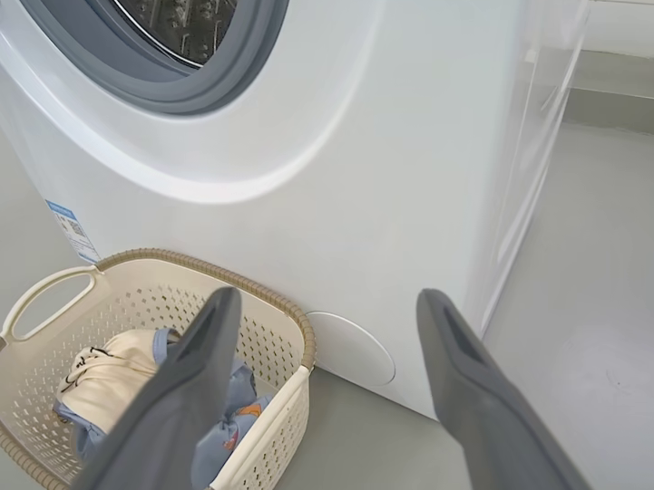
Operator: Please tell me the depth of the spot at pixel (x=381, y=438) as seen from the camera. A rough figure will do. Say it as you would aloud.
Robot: Forty-five centimetres
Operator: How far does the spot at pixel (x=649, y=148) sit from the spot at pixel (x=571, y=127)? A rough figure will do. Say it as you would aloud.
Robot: Thirteen centimetres
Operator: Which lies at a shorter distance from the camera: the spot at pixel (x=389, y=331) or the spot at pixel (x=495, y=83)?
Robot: The spot at pixel (x=495, y=83)
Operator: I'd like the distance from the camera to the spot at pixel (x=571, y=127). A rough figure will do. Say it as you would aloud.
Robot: Eighty-six centimetres
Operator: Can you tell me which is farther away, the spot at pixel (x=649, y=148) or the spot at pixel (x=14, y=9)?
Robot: The spot at pixel (x=649, y=148)
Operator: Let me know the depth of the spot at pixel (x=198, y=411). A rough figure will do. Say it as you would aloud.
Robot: Seven centimetres
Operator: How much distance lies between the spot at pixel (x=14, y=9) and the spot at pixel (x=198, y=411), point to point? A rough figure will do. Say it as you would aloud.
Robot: Forty-eight centimetres
